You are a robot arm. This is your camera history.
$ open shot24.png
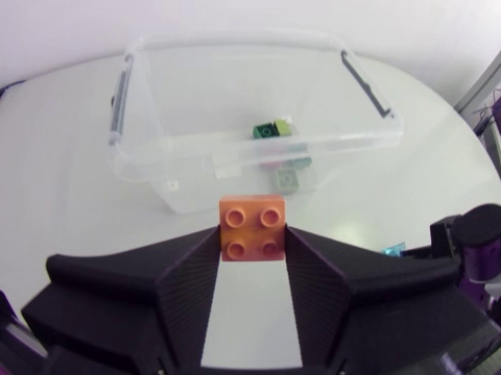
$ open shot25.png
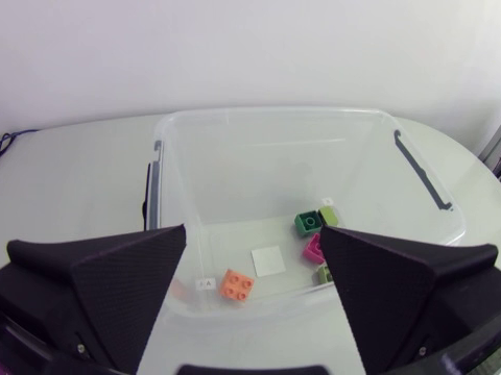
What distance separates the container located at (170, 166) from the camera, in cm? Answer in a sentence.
Its depth is about 21.5 centimeters.

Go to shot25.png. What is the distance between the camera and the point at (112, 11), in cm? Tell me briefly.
Estimated at 29.5 centimeters.

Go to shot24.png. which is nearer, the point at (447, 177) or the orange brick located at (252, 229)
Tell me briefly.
The orange brick located at (252, 229).

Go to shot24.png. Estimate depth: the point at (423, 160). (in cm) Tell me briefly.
Depth: 43.9 centimeters.

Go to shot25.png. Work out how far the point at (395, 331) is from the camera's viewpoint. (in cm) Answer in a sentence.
The camera is 5.0 centimeters from the point at (395, 331).

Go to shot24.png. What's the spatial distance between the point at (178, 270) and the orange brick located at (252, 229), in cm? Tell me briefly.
approx 5.6 centimeters

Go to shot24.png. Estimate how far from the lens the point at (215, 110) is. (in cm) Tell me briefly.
Depth: 33.8 centimeters.

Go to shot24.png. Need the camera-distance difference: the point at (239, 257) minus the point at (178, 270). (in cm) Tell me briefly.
Roughly 5.3 centimeters farther from the camera.

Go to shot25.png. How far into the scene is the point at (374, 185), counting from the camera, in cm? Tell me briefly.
29.7 centimeters or so.

